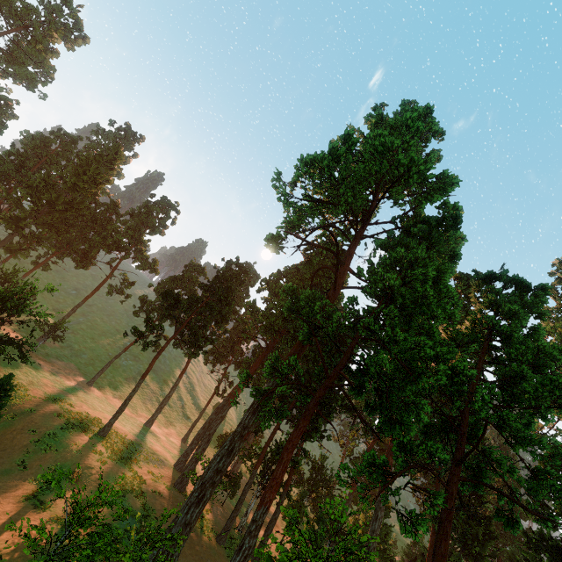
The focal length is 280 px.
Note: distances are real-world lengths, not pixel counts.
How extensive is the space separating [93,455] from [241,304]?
28735mm

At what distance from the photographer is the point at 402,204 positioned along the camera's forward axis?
3203 centimetres

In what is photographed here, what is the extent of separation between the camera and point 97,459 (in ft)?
78.1

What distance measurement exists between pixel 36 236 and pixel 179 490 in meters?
39.7

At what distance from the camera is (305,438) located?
27.9 meters

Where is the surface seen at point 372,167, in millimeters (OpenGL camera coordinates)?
(9486, 11755, -29047)

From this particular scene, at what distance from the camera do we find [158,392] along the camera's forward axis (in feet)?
177

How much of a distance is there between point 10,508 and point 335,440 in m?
58.9

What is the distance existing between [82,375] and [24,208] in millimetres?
26899

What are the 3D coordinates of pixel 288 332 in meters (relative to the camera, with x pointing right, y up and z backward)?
(0.93, -6.38, -34.91)

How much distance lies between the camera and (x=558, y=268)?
53.8m

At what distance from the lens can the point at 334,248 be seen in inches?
1200

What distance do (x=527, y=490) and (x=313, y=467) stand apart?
3309 centimetres

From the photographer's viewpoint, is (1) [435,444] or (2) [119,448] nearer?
(1) [435,444]

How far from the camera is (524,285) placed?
71.8 feet

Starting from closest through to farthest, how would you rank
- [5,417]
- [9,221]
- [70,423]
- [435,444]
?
[435,444] → [5,417] → [70,423] → [9,221]

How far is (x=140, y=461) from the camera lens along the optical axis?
28.8 m

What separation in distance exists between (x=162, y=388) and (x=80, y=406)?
26.4 meters

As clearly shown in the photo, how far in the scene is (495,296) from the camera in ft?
65.0

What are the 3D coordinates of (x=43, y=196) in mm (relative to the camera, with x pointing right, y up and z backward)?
(-35794, 12769, -42344)

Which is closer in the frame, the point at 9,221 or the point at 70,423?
the point at 70,423

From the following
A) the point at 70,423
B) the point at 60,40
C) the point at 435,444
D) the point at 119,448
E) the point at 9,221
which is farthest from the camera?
the point at 60,40

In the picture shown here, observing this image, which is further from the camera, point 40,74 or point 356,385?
point 40,74
